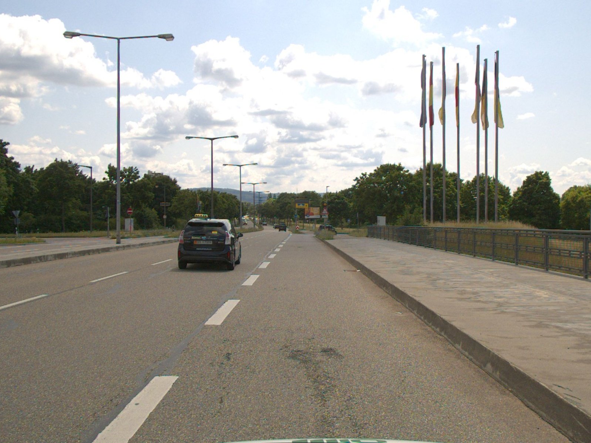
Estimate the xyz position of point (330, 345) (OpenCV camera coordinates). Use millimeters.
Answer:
(429, 1453, 7306)

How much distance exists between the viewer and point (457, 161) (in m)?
72.6

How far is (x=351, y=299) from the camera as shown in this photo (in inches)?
455

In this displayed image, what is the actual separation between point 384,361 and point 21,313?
5.79 meters

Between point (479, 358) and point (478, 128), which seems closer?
point (479, 358)

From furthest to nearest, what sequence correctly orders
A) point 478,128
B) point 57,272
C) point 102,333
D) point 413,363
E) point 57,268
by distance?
point 478,128 > point 57,268 > point 57,272 > point 102,333 > point 413,363

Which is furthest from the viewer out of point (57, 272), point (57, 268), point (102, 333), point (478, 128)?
point (478, 128)

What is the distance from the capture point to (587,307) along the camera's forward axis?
8856mm

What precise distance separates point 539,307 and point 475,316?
1.33 meters

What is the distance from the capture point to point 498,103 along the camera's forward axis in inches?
2671

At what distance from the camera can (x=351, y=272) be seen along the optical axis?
696 inches

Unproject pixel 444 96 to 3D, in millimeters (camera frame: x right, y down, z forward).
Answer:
(16648, -13288, 66316)

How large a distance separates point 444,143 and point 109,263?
52106mm

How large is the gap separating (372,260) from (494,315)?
11.3 meters

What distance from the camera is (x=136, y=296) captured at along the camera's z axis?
11515 millimetres

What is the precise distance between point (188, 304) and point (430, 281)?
5355mm

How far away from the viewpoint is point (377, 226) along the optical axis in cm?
5052

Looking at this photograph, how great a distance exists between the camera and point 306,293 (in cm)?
1249

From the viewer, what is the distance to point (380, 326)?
28.2 feet

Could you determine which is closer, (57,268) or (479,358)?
(479,358)

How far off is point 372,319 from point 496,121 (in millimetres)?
62512

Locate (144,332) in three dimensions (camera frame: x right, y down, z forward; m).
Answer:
(-1.99, 1.40, 7.95)

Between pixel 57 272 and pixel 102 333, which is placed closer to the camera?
pixel 102 333
